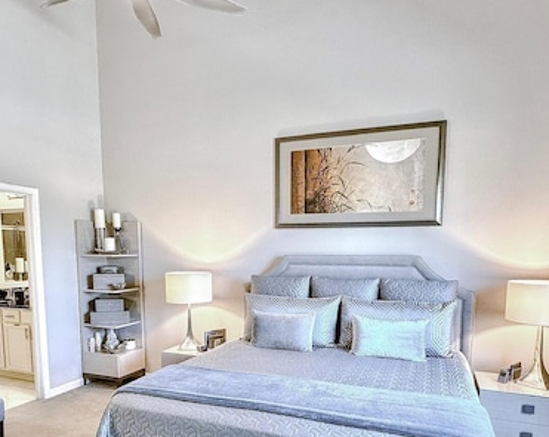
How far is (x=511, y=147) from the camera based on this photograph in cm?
331

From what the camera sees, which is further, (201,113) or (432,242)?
(201,113)

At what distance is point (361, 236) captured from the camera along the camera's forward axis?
144 inches

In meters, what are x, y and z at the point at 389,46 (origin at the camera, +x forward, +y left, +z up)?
(3.61, -0.95, 1.42)

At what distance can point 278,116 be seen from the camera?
154 inches

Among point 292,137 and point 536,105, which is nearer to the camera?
point 536,105

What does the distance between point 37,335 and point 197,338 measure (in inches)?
61.9

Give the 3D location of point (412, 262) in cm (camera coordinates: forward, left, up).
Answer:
(347, -115, -39)

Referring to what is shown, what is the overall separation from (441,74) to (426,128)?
0.43m

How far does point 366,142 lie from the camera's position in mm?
3634

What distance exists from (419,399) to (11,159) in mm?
3781

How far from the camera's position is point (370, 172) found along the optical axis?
363 centimetres

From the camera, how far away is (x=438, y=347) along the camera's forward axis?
9.57 feet

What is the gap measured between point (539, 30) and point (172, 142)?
10.6 feet

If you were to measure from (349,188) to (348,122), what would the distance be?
0.59 meters

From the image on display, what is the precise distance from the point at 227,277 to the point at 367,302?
1.52 metres

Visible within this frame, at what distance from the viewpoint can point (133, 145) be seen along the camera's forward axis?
4.39 m

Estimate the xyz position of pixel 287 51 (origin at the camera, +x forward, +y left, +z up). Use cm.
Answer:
(387, -10, 152)

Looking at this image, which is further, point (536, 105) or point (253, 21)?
point (253, 21)

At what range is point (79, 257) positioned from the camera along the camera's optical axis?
4.17 m

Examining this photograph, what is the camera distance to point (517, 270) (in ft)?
10.7
